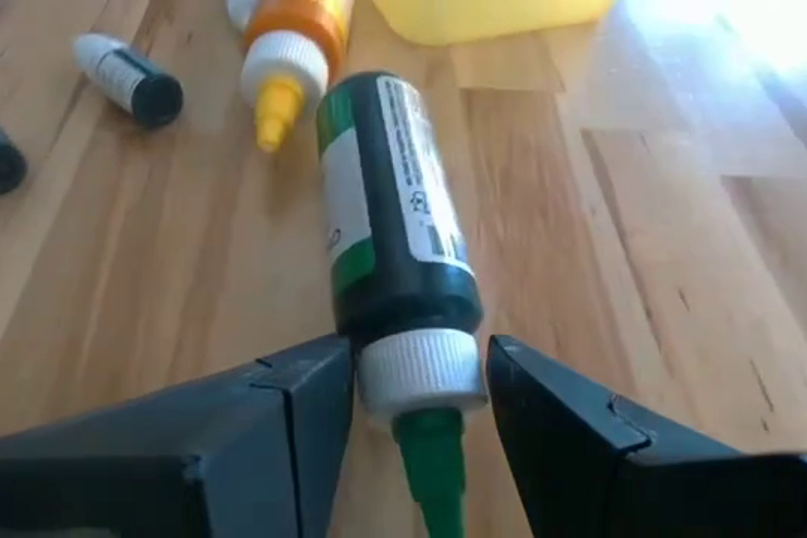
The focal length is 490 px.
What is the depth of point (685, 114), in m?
0.21
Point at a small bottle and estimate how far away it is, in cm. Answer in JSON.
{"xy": [135, 82], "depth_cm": 15.8}
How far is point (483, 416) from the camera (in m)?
0.13
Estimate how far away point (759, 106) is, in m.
0.21
